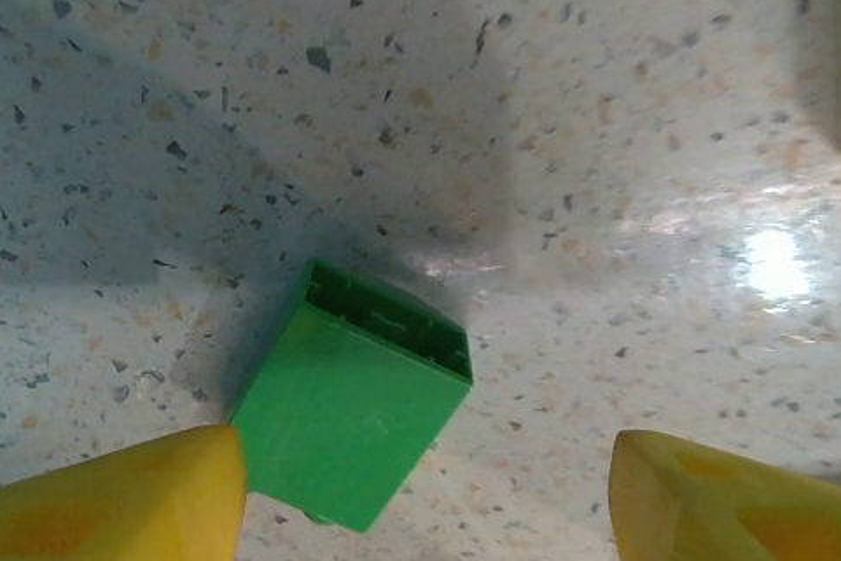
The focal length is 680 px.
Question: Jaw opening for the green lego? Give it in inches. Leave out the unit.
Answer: 1.2

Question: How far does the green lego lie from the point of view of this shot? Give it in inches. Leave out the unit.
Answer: 4.3

